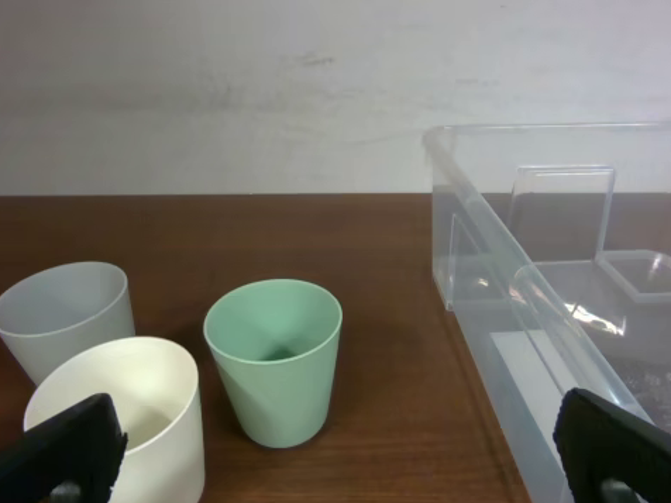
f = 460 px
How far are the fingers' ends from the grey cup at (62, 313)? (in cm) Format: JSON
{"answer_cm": 29.7}
